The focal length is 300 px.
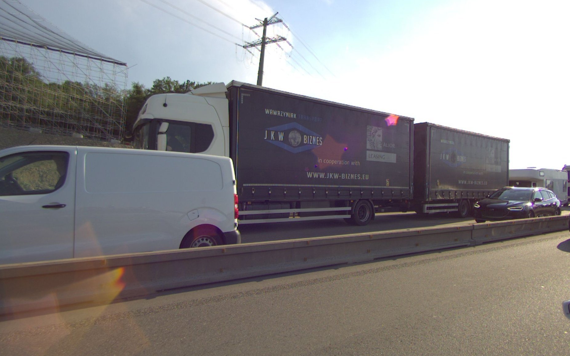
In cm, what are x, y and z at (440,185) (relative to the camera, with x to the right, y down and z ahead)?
(679, 33, 1331)

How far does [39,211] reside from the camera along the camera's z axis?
3748mm

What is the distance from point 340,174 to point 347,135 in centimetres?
136

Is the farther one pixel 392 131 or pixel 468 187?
pixel 468 187

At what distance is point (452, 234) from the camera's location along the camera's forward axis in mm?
7516

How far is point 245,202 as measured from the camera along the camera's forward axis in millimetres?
5296

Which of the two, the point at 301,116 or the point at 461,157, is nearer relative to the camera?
the point at 301,116

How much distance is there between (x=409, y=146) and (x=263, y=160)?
651 centimetres

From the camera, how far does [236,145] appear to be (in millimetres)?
8209

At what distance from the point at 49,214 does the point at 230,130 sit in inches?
191

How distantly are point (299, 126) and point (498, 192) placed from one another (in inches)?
397

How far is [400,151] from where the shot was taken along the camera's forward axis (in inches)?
469

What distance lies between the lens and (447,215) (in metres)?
14.1

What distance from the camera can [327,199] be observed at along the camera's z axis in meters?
11.0

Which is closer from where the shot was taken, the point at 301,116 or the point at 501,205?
the point at 301,116

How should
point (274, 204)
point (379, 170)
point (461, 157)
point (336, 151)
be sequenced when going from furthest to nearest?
point (461, 157) → point (379, 170) → point (336, 151) → point (274, 204)

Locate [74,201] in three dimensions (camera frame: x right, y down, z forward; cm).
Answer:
(-276, 29, 395)

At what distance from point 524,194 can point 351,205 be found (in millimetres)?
7761

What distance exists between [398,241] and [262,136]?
174 inches

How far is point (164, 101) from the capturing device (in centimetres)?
729

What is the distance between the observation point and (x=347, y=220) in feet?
36.3

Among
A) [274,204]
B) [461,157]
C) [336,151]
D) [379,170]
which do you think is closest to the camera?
[274,204]

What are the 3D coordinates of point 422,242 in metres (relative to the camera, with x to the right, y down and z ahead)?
(3.09, 1.40, 6.86)
